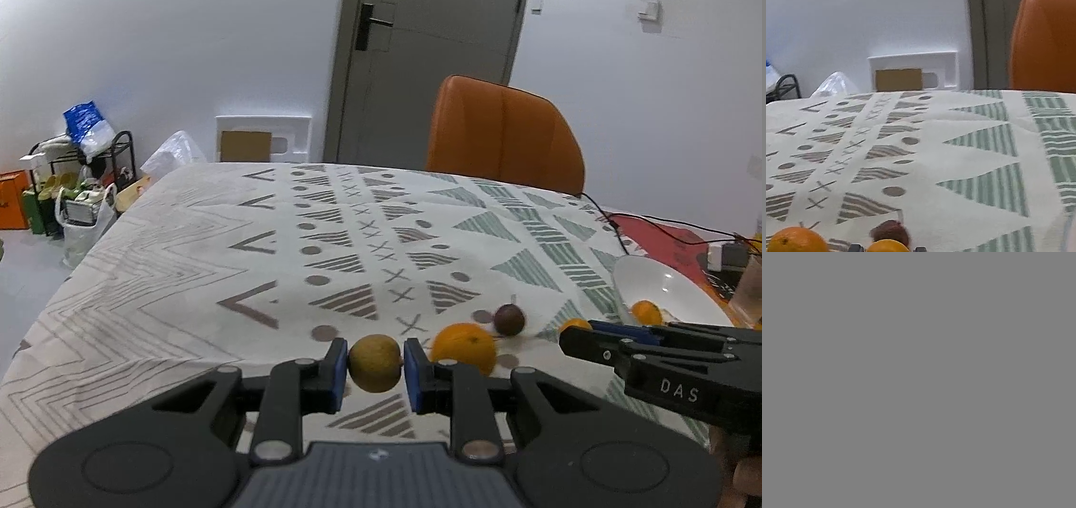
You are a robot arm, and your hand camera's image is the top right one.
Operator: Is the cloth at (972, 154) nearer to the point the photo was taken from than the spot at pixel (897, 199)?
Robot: no
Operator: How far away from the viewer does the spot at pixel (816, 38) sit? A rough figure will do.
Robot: about 178 cm
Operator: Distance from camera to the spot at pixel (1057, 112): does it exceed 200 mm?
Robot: yes
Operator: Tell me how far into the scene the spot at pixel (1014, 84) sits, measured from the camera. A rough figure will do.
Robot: about 64 cm
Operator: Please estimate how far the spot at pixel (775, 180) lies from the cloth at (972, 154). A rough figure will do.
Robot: about 19 cm
